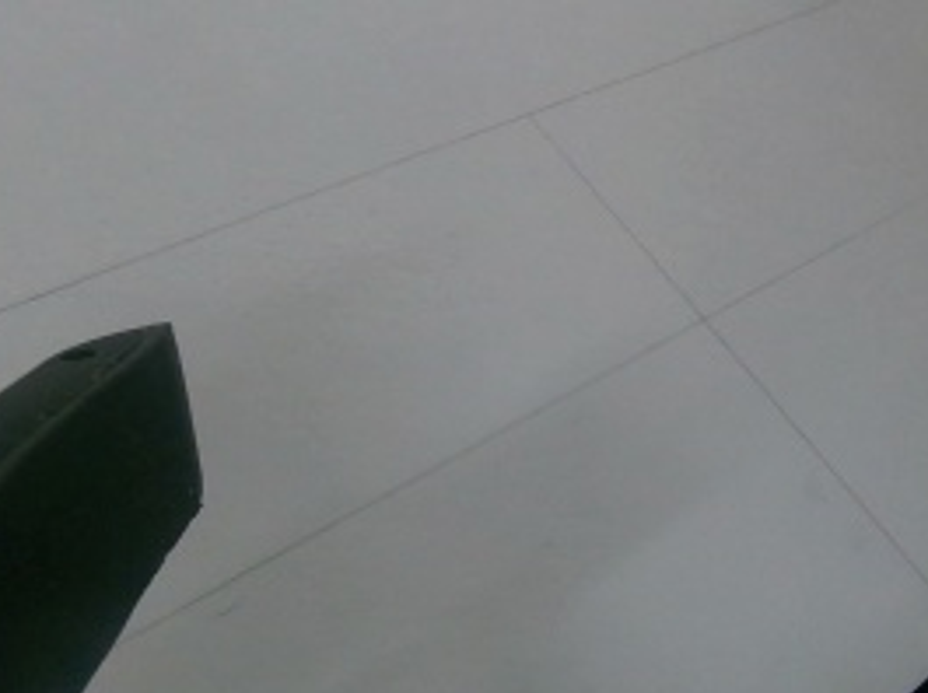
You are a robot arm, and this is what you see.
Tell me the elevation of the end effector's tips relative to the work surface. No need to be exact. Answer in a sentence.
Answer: To bring its tips level with the work surface, the hand must descend 8cm.
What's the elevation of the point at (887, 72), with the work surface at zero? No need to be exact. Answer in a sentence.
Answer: Relative to the work surface, the height of the point at (887, 72) is 0cm.
